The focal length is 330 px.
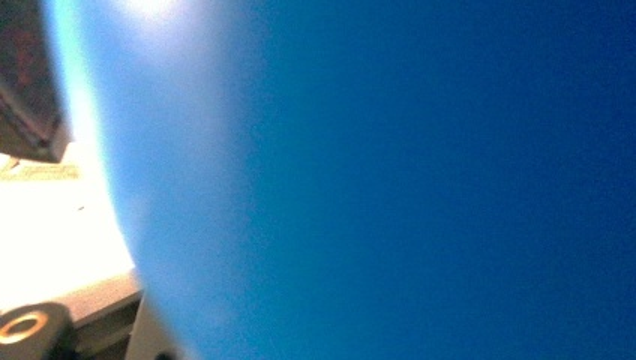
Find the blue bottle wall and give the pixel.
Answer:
(375,180)

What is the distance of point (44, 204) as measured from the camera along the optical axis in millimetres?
1160

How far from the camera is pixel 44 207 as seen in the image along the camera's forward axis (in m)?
1.152
